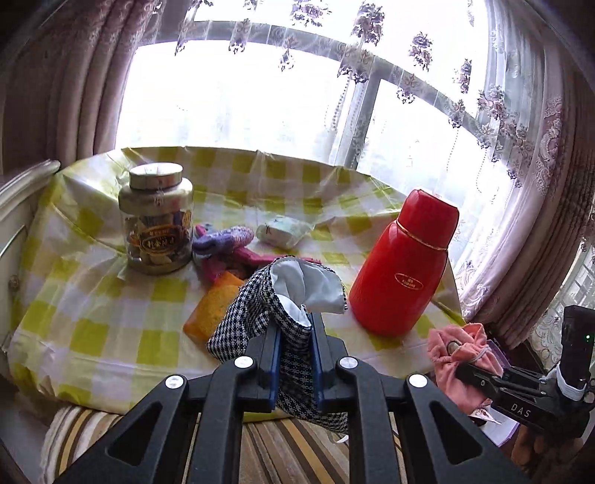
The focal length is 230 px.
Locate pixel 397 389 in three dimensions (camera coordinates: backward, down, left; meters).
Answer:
(-0.064, 0.046, -0.036)

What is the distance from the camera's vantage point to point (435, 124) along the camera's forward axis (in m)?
0.633

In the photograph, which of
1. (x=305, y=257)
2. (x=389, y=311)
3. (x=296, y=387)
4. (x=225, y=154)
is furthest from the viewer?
(x=225, y=154)

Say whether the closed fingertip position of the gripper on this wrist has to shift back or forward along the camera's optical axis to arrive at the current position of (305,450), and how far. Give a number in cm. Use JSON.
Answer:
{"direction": "forward", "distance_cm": 2.8}

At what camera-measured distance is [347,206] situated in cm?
65.0

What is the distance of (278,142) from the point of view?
25.78 inches

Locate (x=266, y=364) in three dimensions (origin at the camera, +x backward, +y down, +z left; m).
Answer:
(-0.076, 0.039, 0.010)

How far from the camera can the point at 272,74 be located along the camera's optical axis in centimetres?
51.3

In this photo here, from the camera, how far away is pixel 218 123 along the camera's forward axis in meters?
0.572

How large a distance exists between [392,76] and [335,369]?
0.904m

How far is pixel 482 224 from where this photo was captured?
93.5 cm

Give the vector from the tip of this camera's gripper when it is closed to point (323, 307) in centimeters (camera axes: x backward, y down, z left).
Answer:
(-0.1, -0.5, -1.8)

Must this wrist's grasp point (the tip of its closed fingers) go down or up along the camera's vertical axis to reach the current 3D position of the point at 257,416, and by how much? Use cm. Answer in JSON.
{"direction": "down", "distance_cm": 14.2}

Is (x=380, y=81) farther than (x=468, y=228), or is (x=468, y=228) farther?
(x=468, y=228)

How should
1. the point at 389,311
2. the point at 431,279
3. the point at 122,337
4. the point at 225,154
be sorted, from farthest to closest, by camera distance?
the point at 225,154 > the point at 389,311 > the point at 431,279 > the point at 122,337

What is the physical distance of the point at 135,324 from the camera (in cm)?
25.8

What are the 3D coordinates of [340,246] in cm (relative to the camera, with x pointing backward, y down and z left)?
(-57.9, -2.8, -12.1)

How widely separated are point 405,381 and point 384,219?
0.555 metres

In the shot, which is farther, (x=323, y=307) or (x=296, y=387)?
(x=323, y=307)

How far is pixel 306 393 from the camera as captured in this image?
9.3 cm

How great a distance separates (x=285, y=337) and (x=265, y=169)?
2.006ft

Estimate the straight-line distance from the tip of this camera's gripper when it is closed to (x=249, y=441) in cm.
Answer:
15.4

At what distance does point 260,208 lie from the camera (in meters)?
0.621

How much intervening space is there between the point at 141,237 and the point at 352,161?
72.1cm

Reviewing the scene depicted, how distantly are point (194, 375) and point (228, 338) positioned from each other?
16.8 centimetres

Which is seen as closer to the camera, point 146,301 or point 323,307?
point 323,307

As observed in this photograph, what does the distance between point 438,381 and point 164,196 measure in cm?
42.5
